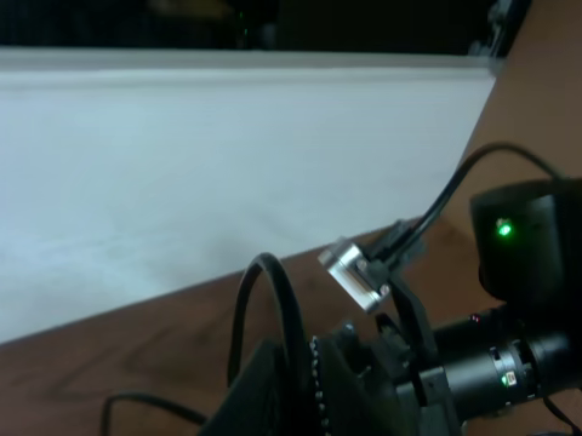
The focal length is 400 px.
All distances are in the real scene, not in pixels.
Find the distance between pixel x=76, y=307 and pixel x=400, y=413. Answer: Pixel x=400, y=413 lies at a distance from pixel x=76, y=307 of about 53.5 centimeters.
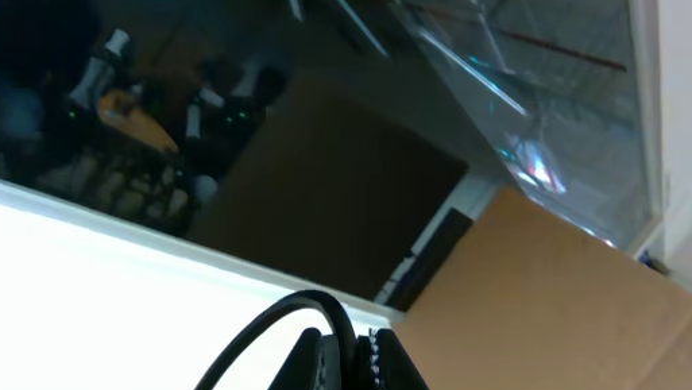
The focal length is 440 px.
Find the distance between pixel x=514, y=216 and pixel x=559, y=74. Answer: Pixel x=559, y=74 lies at a distance from pixel x=514, y=216 of about 231.2 centimeters.
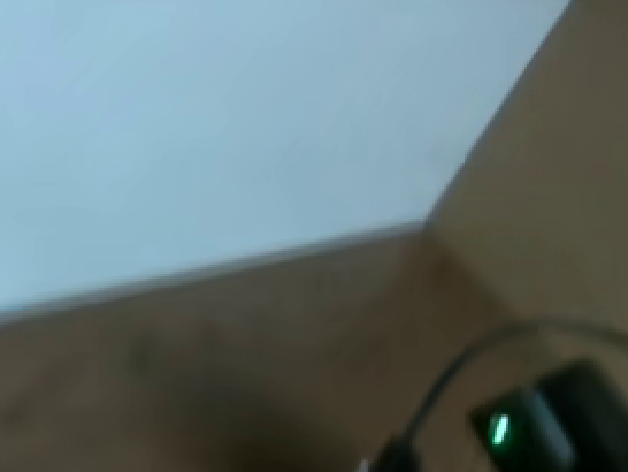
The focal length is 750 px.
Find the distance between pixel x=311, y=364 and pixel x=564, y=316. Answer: Pixel x=564, y=316 lies at a distance from pixel x=311, y=364 of about 36.3 centimeters.
